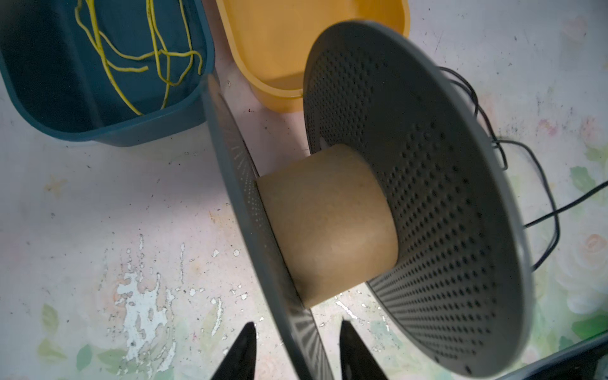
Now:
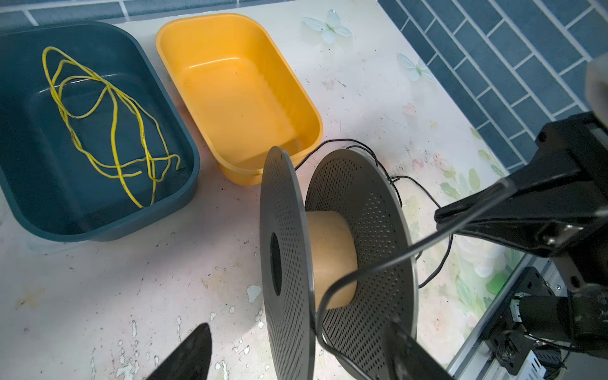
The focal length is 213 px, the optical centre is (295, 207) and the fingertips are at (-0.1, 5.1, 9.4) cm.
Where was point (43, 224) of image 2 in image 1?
[44, 115]
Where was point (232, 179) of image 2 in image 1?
[261, 98]
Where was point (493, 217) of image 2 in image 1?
out of view
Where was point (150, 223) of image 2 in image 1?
[162, 135]
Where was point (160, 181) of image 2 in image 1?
[175, 85]
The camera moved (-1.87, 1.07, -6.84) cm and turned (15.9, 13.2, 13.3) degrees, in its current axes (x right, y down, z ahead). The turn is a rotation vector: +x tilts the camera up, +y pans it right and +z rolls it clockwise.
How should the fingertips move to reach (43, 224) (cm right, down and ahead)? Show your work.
Match in image 1: (44, 115)
Lens distortion: small
With the camera's turn undone = (44, 115) rotated by (-15.9, -13.2, -13.3) degrees = (-113, 241)
Disparity in x = -113 - 43 = -156 px
Pixels from centre = -113 - 295 = -408 px
Depth = (focal length * move right - pixels from centre * move ahead) / disparity = (213 * (-1.87) - (-408) * (-6.84)) / (-156) = (-398.31 - 2790.72) / (-156) = -3189.03 / (-156) = 20.4 cm
Right of the camera ≈ -24.2 cm
Down from the camera ≈ 1.3 cm
Offset = (right, down, depth) - fingertips = (-24.2, 1.3, 20.4) - (-0.1, 5.1, 9.4) = (-24.1, -3.8, 11.0) cm
If I closed now, would that point be between the fingertips? no
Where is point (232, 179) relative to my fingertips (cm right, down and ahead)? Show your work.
Match in image 1: (261, 98)
Lens distortion: small
With the camera's turn undone = (261, 98) rotated by (-15.9, -13.2, -13.3) degrees = (196, 175)
Disparity in x = 196 - 232 = -36 px
Pixels from centre = 196 - 295 = -99 px
Depth = (focal length * move right - pixels from centre * move ahead) / disparity = (213 * (-1.87) - (-99) * (-6.84)) / (-36) = (-398.31 - 677.16) / (-36) = -1075.47 / (-36) = 29.9 cm
Right of the camera ≈ -8.9 cm
Down from the camera ≈ -3.7 cm
Offset = (right, down, depth) - fingertips = (-8.9, -3.7, 29.9) - (-0.1, 5.1, 9.4) = (-8.8, -8.8, 20.5) cm
If I closed now, would that point be between the fingertips? no
